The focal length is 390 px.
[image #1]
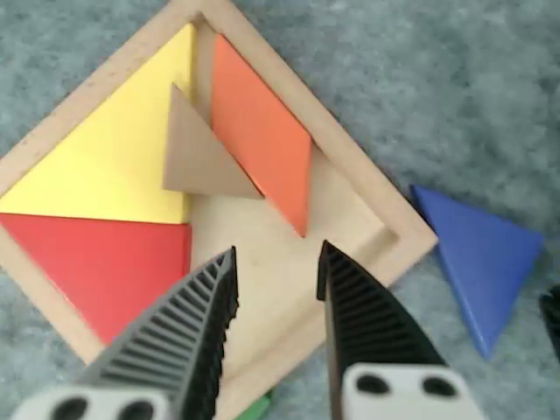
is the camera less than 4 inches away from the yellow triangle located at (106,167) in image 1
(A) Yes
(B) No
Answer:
(B)
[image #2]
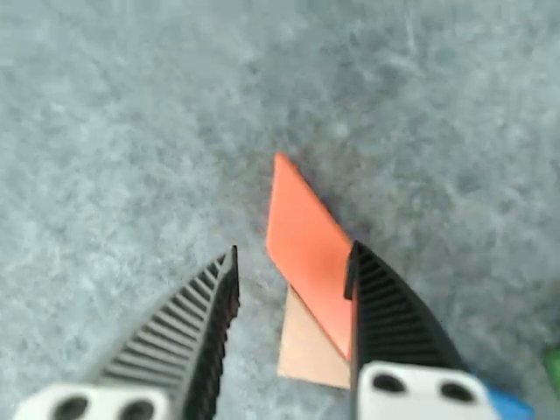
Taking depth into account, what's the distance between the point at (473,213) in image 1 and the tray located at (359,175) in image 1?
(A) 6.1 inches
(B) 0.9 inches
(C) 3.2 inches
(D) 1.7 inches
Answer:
(D)
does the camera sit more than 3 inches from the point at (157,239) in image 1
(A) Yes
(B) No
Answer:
(A)
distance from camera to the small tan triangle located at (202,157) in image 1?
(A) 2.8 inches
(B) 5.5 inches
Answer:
(B)
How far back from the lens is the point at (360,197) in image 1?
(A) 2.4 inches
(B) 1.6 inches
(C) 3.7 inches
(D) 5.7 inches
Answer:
(D)
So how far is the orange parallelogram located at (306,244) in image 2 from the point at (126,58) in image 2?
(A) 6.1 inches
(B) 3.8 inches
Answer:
(B)
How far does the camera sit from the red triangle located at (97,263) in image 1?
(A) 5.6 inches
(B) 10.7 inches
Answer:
(A)
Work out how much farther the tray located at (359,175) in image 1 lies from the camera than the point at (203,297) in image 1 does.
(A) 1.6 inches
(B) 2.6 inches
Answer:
(A)
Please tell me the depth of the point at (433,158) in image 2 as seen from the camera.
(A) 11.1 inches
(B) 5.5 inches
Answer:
(B)
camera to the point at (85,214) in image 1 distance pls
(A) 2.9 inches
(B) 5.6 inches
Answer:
(B)
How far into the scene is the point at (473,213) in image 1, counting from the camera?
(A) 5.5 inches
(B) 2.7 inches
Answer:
(A)
